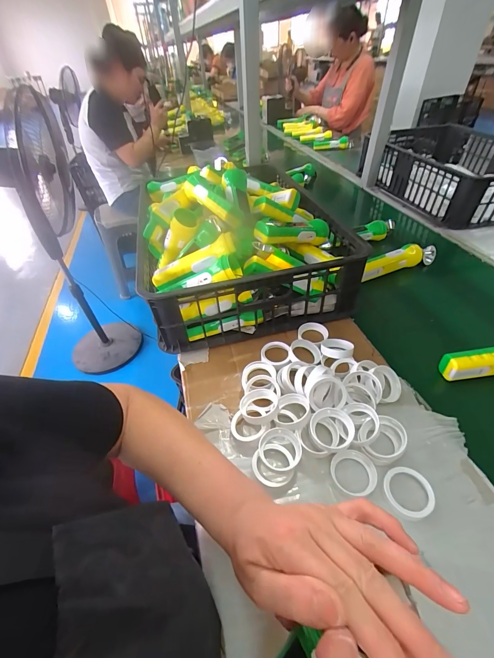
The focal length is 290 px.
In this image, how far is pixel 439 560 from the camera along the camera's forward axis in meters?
0.300

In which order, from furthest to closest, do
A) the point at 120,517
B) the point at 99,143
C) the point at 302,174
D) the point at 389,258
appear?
the point at 99,143 > the point at 302,174 > the point at 389,258 > the point at 120,517

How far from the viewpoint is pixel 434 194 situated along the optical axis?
84.8 centimetres

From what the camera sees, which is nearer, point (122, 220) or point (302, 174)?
point (302, 174)

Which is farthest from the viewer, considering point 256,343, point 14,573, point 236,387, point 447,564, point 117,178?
point 117,178

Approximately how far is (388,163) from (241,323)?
0.911 metres

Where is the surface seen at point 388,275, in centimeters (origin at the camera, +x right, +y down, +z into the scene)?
(33.5, -12.7, 68.4)

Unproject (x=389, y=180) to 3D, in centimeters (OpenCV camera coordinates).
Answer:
(50.7, -52.8, 103.0)

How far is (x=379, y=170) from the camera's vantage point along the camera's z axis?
105.6 centimetres

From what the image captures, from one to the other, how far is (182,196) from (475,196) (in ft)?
2.460

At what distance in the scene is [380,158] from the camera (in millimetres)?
1057

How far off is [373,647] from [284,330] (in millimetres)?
425

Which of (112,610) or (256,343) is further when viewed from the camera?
(256,343)

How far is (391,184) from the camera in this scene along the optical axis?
1.006m

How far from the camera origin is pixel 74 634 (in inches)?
5.63

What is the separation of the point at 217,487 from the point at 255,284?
29.5 centimetres

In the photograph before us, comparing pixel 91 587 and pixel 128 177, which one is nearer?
pixel 91 587

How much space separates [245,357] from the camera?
514mm

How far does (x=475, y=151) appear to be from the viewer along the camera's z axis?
107.7 centimetres

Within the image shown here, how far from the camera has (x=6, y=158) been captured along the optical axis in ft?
3.015

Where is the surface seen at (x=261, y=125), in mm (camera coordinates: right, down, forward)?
(103, -1425, 2026)

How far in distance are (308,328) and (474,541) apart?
0.352 m

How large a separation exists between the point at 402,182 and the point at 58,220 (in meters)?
1.222
